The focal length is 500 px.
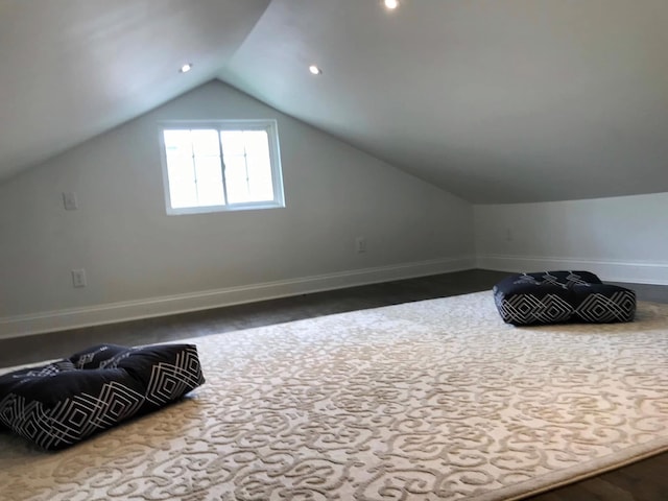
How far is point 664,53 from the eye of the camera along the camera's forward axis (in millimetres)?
2410

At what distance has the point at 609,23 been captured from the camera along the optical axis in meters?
2.36

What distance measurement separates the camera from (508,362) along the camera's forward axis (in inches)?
92.9

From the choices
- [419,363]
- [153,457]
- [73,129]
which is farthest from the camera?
[73,129]

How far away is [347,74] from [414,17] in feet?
3.25

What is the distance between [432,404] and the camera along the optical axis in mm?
1942

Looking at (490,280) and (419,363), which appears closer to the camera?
(419,363)

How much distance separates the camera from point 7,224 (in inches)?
158

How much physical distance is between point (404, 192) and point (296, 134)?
1354 millimetres

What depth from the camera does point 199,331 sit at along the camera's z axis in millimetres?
3646

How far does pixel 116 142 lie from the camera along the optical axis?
4324 mm

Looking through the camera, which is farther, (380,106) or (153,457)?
(380,106)

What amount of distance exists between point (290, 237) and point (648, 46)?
333cm

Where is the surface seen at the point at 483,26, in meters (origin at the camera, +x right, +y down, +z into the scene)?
(0.80, -1.19, 2.68)

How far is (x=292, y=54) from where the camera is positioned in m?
3.72

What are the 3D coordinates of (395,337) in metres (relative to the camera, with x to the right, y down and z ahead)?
(0.36, 0.52, 2.99)

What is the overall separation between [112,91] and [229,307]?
2.09 meters

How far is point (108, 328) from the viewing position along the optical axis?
4.06 metres

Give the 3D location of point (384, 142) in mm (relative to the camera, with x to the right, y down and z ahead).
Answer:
(487, -1040, 4840)

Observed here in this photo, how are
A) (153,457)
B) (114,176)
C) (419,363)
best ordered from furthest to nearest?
(114,176) → (419,363) → (153,457)

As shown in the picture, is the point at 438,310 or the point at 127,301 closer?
the point at 438,310

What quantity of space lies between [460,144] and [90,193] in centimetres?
317

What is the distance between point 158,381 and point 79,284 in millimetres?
2566
